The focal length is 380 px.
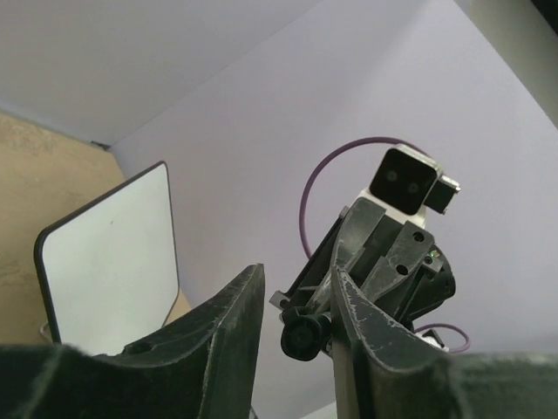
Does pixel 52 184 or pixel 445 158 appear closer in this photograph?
pixel 52 184

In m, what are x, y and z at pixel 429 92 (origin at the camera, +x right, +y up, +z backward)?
(0.350, 0.271, -0.842)

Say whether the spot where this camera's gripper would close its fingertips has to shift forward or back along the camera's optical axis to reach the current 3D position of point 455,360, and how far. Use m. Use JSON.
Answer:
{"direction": "back", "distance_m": 0.112}

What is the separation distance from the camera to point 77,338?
0.431 m

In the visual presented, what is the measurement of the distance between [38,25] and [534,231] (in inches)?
39.74

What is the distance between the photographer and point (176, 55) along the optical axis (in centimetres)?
86.0

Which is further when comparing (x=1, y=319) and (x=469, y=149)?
(x=469, y=149)

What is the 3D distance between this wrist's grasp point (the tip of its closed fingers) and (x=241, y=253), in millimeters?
786

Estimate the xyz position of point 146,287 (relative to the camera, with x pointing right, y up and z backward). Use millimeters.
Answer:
(-219, -131, -647)

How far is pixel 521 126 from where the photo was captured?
0.781 m

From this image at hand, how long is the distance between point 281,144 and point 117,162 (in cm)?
45.1

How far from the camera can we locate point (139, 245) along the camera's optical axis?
2.029ft

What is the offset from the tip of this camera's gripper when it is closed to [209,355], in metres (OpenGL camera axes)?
(-0.021, -0.006, 0.067)

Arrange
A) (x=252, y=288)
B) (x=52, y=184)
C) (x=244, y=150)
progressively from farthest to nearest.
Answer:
(x=244, y=150) > (x=52, y=184) > (x=252, y=288)

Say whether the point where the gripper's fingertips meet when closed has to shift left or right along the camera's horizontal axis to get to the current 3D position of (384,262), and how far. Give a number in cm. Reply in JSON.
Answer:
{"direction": "right", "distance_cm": 5.6}

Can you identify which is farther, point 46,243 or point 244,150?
point 244,150

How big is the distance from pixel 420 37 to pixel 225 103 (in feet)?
1.653

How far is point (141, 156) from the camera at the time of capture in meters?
1.023

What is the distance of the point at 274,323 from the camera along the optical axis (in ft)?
2.913

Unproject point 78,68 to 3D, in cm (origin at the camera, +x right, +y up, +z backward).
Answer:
(-38.7, 27.4, -76.5)

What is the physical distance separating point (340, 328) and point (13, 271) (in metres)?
0.593

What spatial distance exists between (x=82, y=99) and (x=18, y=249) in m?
0.390

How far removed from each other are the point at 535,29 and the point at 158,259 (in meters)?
2.382

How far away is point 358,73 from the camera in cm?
89.0

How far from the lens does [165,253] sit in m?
0.750

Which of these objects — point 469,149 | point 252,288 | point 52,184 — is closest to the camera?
point 252,288

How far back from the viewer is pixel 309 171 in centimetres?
90.0
